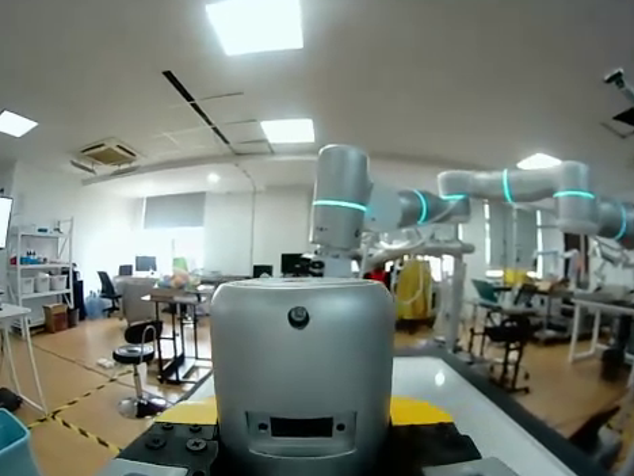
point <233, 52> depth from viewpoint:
1.8 m
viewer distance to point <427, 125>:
3.0 m
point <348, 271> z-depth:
0.5 m
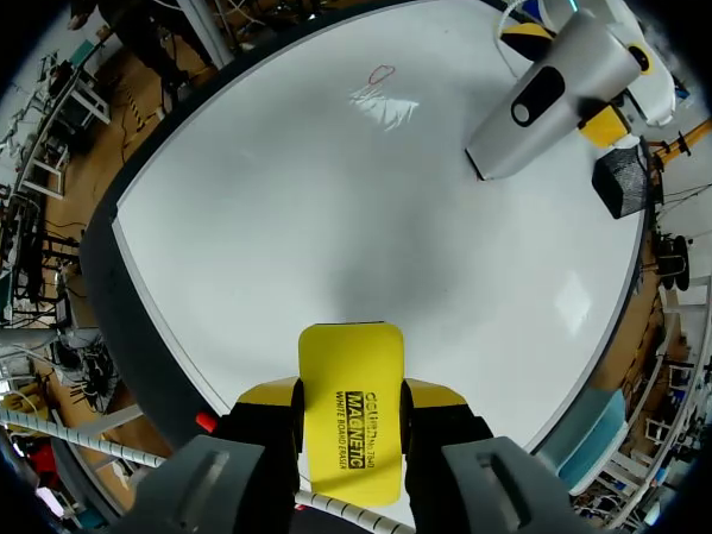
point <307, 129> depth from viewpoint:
0.2 m
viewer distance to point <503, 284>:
0.2 m
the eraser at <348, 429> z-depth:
0.1 m
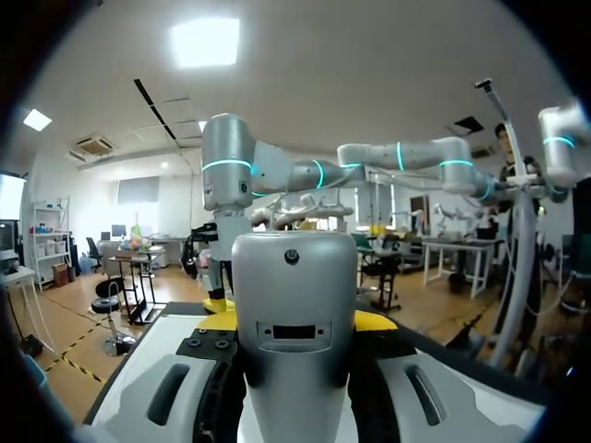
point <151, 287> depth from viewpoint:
1.9 m
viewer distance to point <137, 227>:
1.6 m
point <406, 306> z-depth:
2.0 m
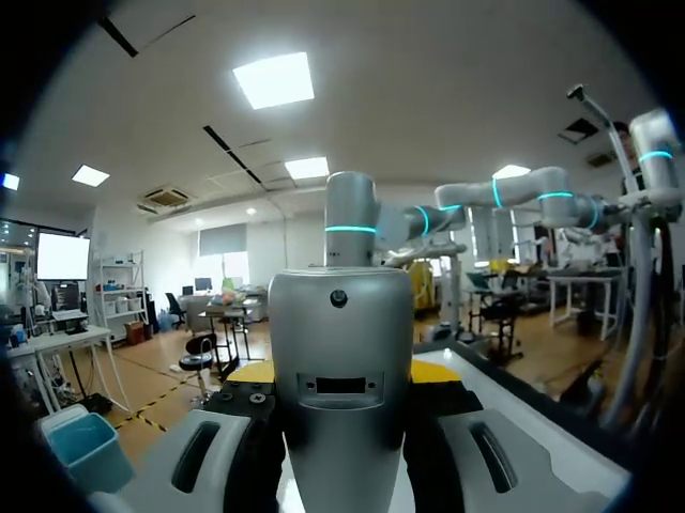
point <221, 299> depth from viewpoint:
2.0 m
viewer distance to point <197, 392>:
1.6 m
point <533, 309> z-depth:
3.0 m
